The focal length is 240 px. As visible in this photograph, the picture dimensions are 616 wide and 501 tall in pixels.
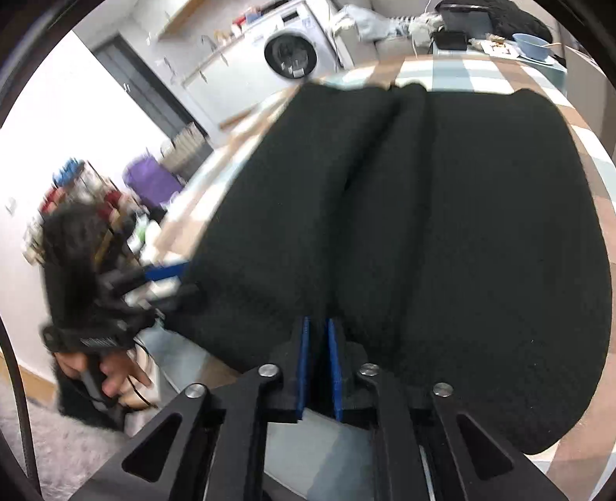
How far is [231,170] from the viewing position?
1.593 ft

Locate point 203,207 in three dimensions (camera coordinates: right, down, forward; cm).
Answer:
(-21.5, -8.9, 45.2)

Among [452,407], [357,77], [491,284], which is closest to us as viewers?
[452,407]

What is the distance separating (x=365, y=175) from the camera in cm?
22.0

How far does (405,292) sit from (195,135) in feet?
6.395

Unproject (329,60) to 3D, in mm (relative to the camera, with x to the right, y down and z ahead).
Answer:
(189, -1870, 1797)

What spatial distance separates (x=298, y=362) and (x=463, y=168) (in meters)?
0.223

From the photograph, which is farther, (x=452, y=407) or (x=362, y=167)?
(x=362, y=167)

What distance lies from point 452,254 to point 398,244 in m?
0.044

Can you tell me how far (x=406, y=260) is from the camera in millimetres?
164

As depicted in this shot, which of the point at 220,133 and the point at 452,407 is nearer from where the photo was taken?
the point at 452,407

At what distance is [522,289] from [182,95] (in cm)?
417.3

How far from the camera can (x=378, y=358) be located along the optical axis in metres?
0.135

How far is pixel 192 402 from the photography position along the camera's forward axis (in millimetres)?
61

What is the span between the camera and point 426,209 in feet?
0.593

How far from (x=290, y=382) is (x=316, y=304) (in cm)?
8.2

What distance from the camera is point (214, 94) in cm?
272.9

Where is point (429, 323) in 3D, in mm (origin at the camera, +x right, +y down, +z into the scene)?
(79, 47, 137)

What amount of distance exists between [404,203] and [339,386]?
0.158 metres

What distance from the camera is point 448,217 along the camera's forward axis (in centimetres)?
17.1

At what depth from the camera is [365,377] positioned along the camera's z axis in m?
0.075

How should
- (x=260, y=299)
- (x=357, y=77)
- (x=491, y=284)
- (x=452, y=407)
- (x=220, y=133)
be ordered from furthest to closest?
(x=220, y=133) > (x=357, y=77) > (x=260, y=299) > (x=491, y=284) > (x=452, y=407)

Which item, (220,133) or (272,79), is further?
(220,133)
